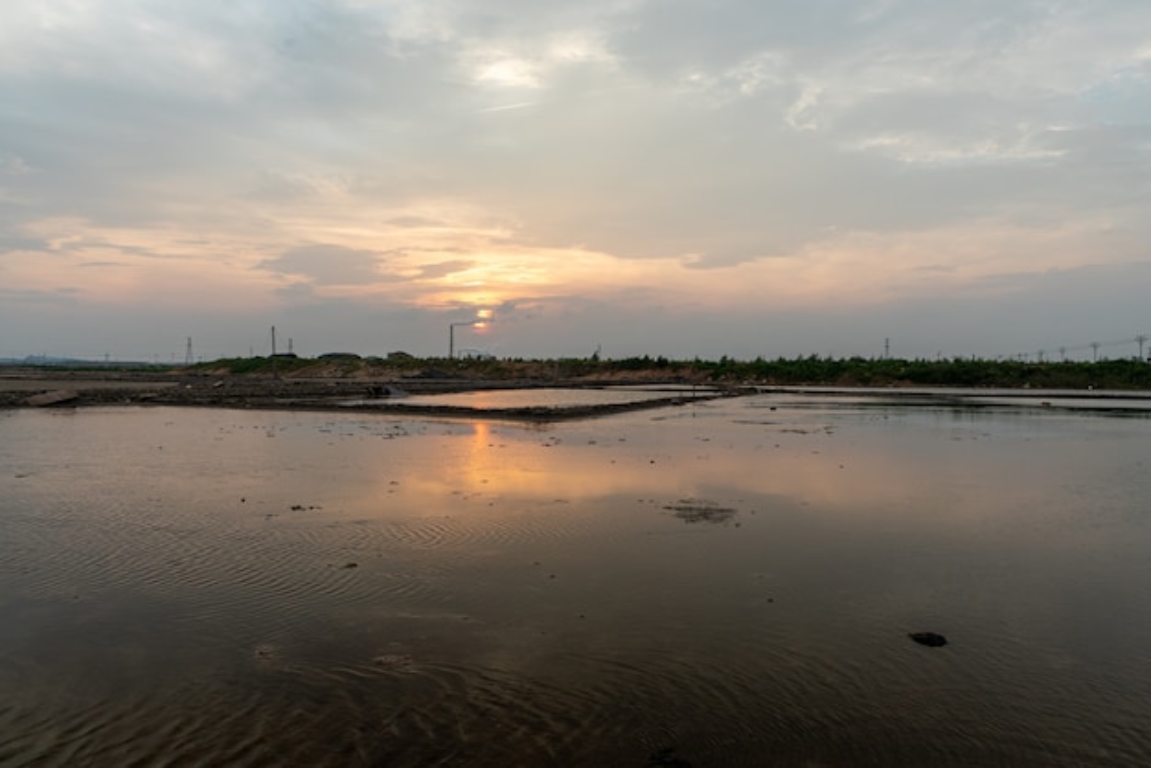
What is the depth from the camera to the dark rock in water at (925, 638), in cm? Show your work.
Edges: (909, 639), (947, 639)
Real span across the line of sight ≈ 37.1 cm
Span in pixels = 947 - 909 = 38 px
Focal length ≈ 720 px
Depth = focal length · real span / span in pixels = 720 · 37.1 / 38 = 702.9 cm
